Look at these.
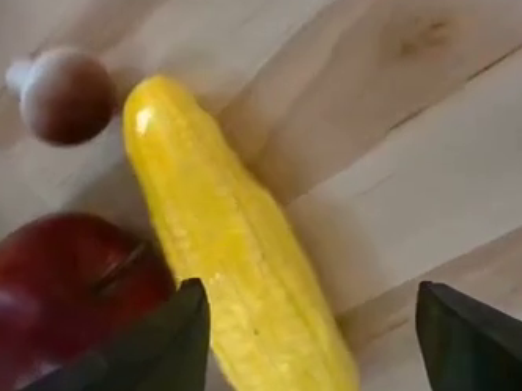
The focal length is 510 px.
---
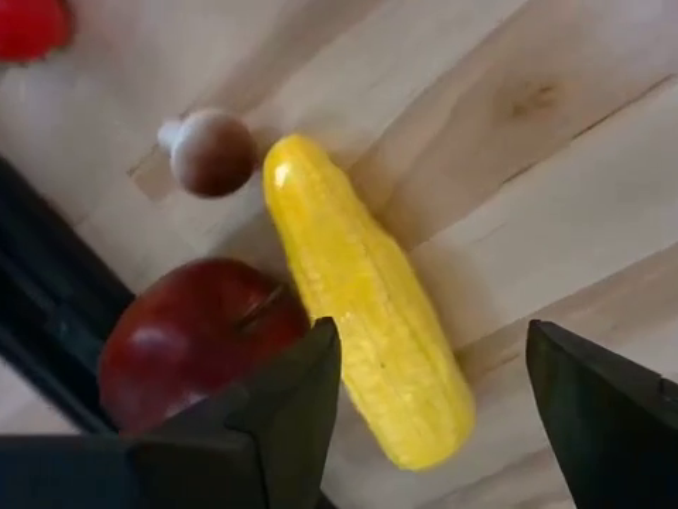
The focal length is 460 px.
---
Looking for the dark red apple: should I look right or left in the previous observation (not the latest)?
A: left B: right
A

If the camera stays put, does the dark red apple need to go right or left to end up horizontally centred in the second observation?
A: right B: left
A

